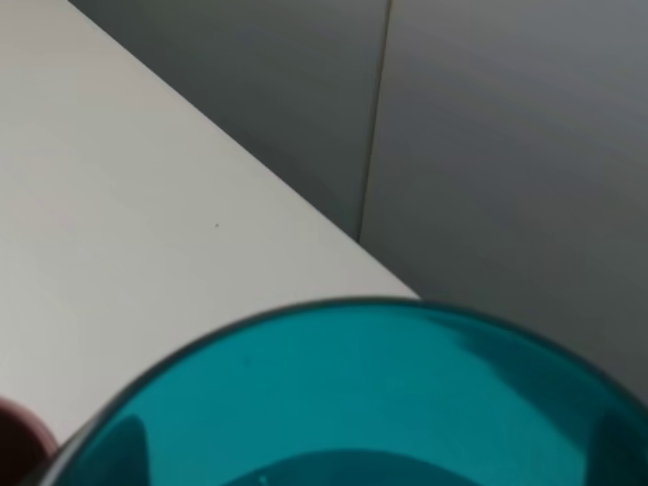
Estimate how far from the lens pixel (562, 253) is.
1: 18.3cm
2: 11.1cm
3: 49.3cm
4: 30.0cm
3: 49.3cm
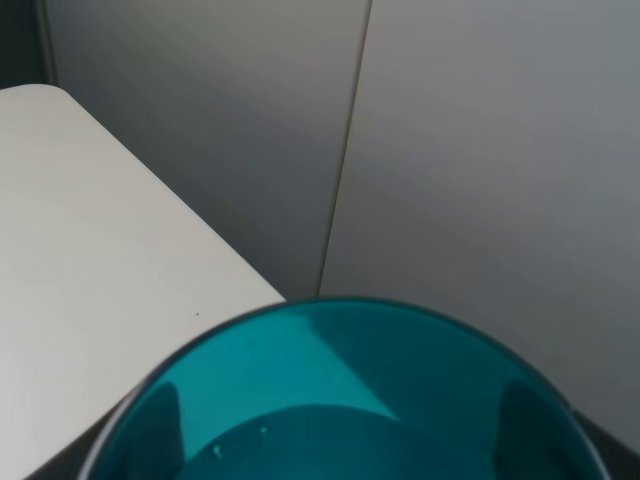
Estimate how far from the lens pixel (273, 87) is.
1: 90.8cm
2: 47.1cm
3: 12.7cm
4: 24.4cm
2: 47.1cm
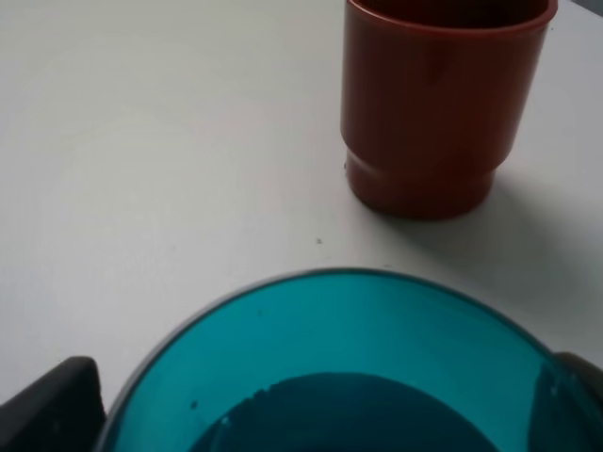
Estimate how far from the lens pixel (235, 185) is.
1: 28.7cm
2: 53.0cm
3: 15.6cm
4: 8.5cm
1: 28.7cm
